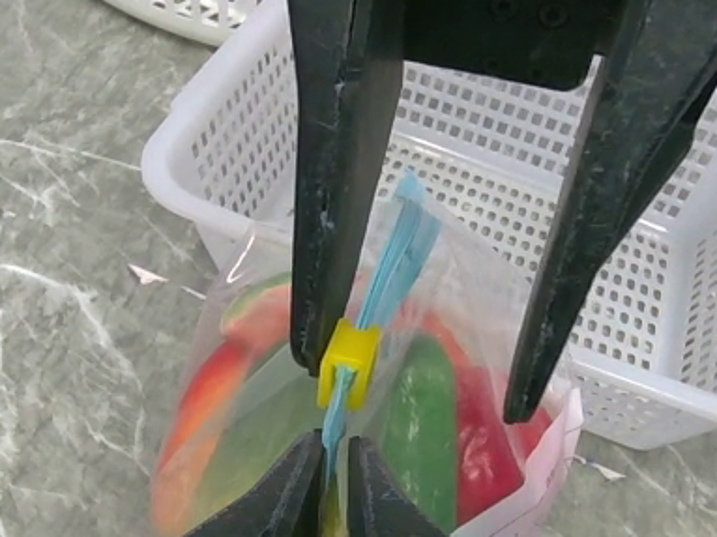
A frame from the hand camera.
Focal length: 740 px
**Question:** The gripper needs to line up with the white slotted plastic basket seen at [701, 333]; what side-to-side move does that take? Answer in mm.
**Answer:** Roughly 211 millimeters right.

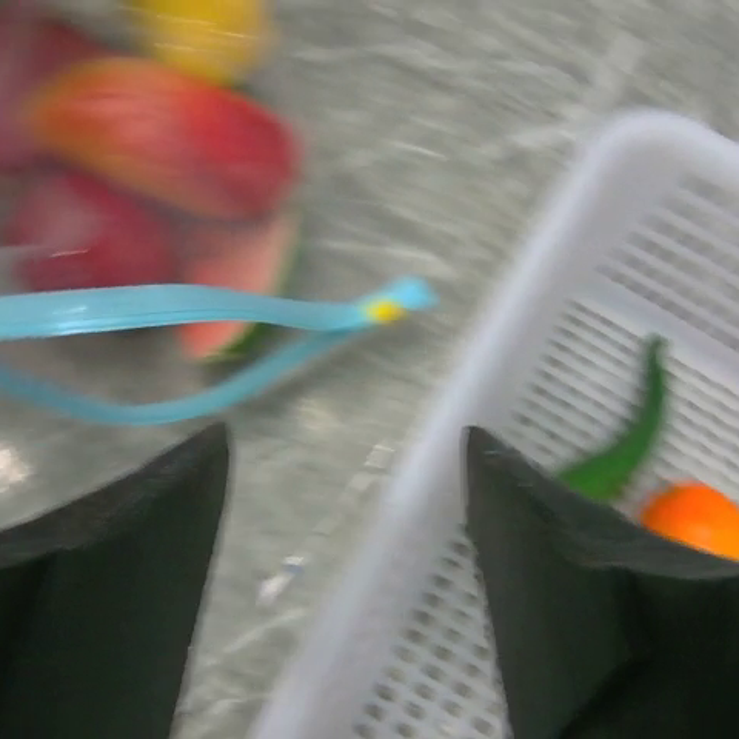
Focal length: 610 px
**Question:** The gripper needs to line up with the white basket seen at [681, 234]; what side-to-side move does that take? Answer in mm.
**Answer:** Roughly 161 millimeters right.

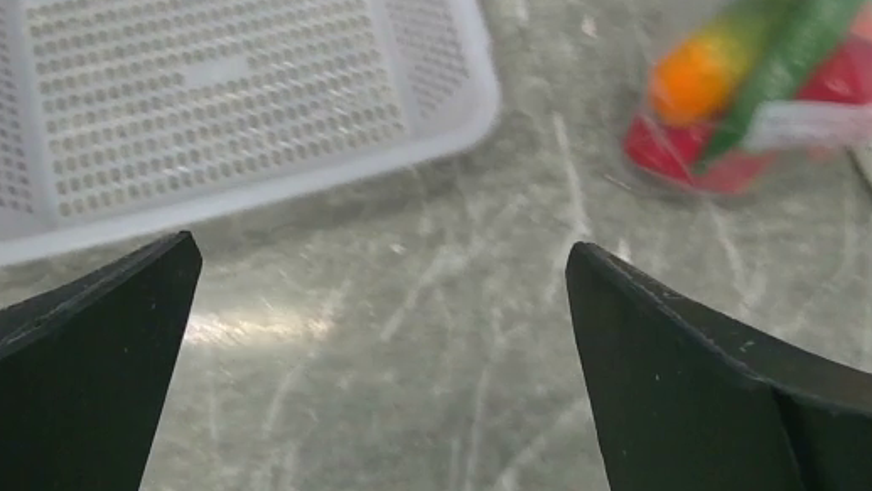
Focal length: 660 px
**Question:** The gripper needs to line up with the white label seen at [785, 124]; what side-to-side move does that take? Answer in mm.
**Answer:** Roughly 239 millimeters right.

